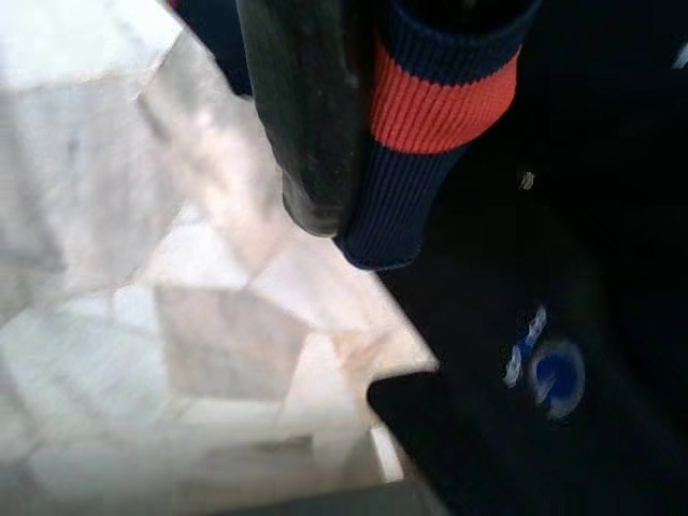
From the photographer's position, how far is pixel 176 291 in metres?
0.764

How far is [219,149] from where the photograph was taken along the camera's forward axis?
26.21 inches

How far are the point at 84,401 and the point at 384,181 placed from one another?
0.950m

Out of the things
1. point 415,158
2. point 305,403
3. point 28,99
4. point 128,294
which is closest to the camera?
point 415,158

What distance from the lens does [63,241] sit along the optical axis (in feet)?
2.248

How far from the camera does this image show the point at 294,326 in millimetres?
845

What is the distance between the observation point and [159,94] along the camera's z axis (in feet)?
2.009

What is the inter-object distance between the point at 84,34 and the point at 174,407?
0.667 meters

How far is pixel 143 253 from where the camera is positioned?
71.9 cm

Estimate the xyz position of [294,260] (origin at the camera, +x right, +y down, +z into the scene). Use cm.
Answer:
(-9.1, -0.9, 78.5)

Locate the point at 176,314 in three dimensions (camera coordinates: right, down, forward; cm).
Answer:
(-30.6, 9.0, 78.4)

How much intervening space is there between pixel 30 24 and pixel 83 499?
0.903 meters

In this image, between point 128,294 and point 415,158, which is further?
point 128,294

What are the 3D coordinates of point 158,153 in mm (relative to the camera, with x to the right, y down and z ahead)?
(-281, -171, 648)

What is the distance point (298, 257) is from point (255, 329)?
171 mm

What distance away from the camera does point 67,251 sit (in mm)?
694

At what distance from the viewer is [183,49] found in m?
0.595

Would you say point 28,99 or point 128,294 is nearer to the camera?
point 28,99

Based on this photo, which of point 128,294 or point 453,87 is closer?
point 453,87

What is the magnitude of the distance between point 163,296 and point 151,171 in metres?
0.227

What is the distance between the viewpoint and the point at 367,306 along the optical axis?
2.819ft

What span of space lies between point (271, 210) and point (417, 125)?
687mm

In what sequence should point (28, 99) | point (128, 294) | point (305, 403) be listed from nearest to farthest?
point (28, 99) → point (128, 294) → point (305, 403)
